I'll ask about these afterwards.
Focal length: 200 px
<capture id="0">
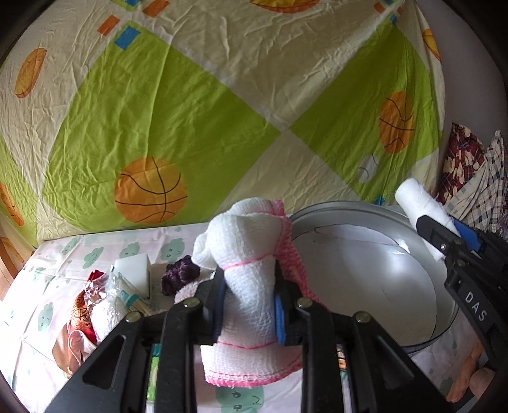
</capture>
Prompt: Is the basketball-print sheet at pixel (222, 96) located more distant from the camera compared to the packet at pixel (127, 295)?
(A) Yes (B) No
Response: (A)

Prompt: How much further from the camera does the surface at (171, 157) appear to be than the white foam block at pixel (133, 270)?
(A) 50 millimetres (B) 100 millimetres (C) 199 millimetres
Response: (A)

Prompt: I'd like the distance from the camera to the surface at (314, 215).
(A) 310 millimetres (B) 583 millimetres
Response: (A)

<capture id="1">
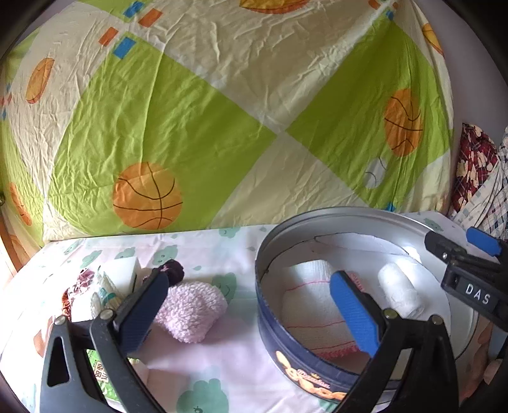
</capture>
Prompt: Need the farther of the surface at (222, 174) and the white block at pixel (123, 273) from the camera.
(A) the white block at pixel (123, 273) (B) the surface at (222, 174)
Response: (B)

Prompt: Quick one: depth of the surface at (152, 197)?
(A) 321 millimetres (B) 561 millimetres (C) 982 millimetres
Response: (A)

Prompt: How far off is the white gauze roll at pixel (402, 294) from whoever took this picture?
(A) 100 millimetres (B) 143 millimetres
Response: (B)

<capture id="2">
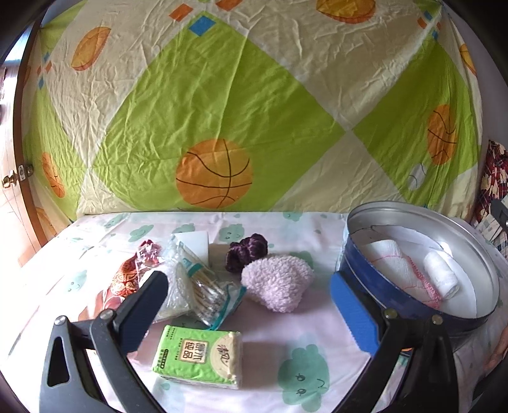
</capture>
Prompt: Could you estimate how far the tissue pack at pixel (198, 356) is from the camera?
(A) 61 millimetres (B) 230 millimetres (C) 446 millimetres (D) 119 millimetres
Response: (D)

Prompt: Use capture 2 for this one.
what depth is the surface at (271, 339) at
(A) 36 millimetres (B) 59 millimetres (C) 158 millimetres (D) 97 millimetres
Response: (C)

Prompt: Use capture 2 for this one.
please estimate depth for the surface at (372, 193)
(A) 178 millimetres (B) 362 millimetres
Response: (B)

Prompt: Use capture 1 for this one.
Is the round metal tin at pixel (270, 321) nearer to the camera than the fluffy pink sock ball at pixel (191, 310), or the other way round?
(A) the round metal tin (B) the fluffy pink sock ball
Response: (A)

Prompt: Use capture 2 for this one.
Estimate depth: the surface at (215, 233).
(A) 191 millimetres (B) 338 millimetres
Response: (B)

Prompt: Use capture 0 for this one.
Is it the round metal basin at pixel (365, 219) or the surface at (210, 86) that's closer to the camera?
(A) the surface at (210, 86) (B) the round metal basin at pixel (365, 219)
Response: (A)

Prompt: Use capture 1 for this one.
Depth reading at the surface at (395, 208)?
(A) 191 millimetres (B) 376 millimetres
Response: (B)

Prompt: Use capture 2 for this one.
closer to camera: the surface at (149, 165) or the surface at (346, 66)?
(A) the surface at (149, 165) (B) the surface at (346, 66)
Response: (B)

